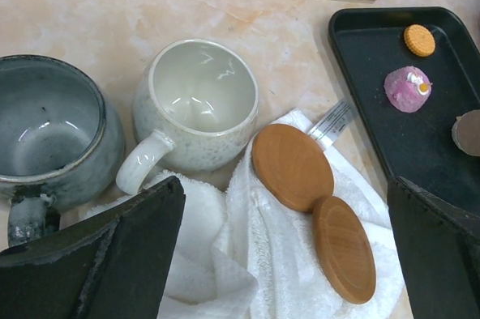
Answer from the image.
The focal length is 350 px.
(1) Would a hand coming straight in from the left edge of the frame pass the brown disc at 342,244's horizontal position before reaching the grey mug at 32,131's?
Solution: no
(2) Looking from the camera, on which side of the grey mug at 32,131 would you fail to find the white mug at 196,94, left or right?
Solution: left
